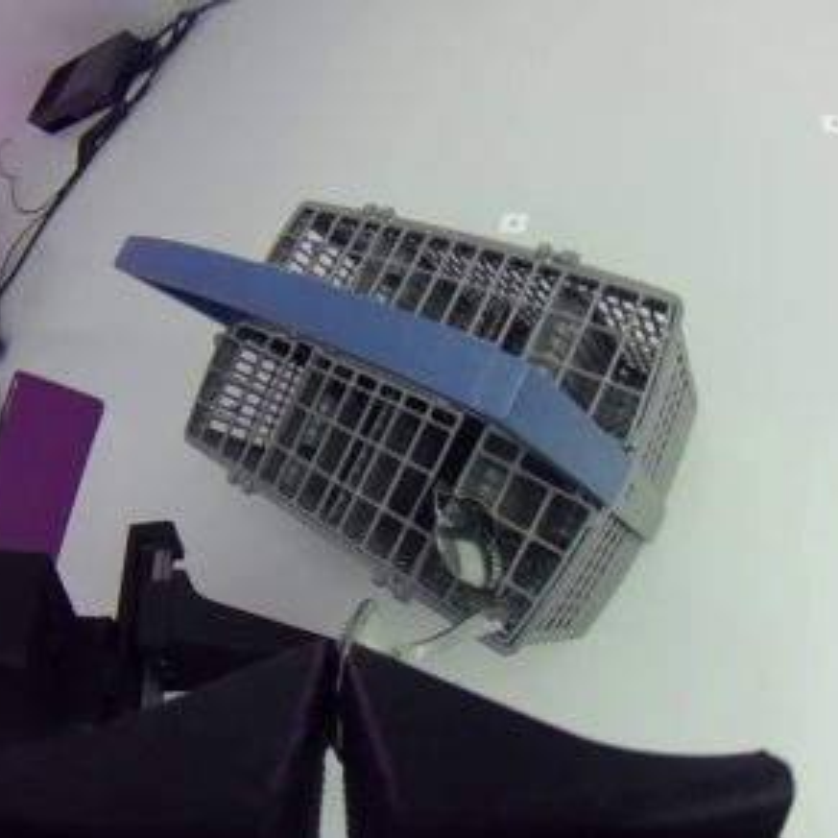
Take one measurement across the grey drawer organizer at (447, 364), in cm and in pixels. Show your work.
Real size: about 14.3 cm
Edge pixels: (332, 536), (451, 234)
Apparent size = sqrt((451 - 332)^2 + (536 - 234)^2) = 325 px
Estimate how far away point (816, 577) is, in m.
0.26
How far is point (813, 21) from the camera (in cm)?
27.8
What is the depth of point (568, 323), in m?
0.24
